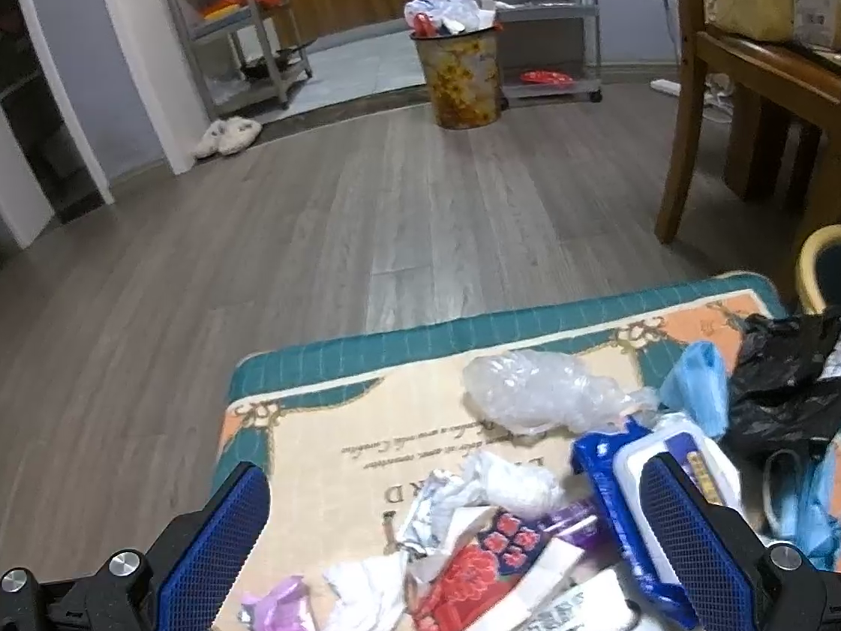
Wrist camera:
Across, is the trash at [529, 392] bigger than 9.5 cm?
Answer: No
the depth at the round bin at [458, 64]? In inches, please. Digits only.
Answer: 42.6
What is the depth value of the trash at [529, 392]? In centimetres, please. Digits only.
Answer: 30.1
